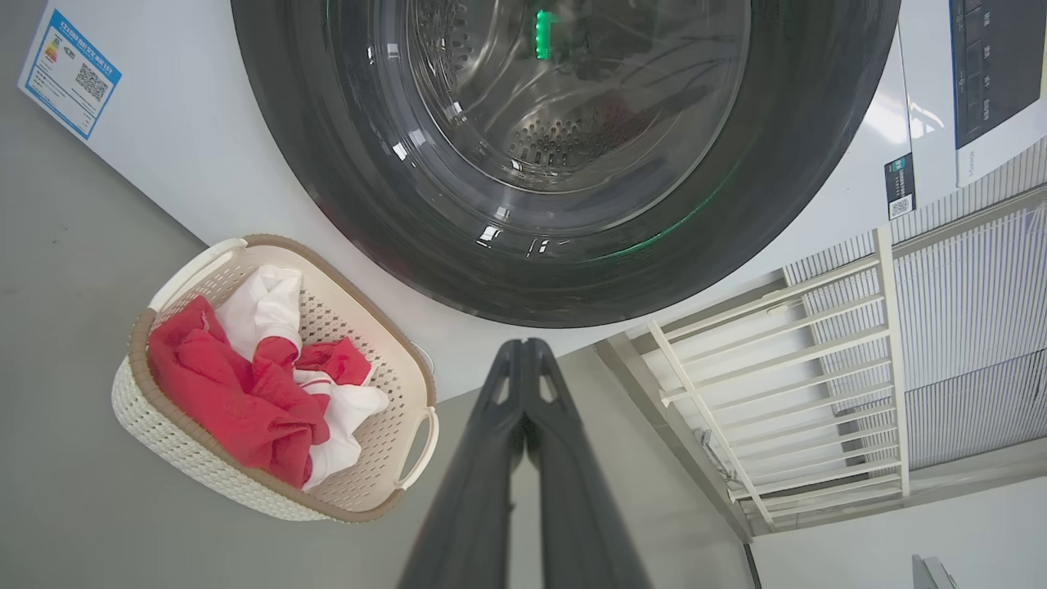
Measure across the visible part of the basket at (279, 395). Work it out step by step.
Physical span: about 23.5 cm
Endpoints: (207, 487), (361, 292)
Apparent span = sqrt((361 - 207)^2 + (487 - 292)^2) = 248 px
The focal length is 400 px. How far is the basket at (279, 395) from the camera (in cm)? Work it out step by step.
Depth = focal length * physical span / apparent span = 400 * 23.5 / 248 = 37.9 cm
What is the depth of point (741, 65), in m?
0.302
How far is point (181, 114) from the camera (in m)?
0.363
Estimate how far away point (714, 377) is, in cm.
175.9
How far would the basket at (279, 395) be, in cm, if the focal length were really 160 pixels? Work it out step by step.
Depth = focal length * physical span / apparent span = 160 * 23.5 / 248 = 15.2 cm
